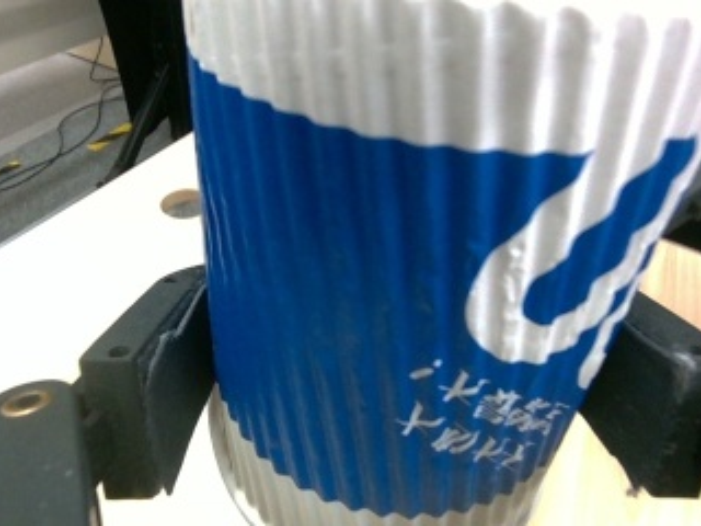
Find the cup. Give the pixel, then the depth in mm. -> (421, 272), 53 millimetres
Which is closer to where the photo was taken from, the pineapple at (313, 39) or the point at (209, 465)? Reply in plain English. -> I can't answer that: there isn't a pineapple in the photo.
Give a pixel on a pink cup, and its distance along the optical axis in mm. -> This photo doesn't show any pink cup.
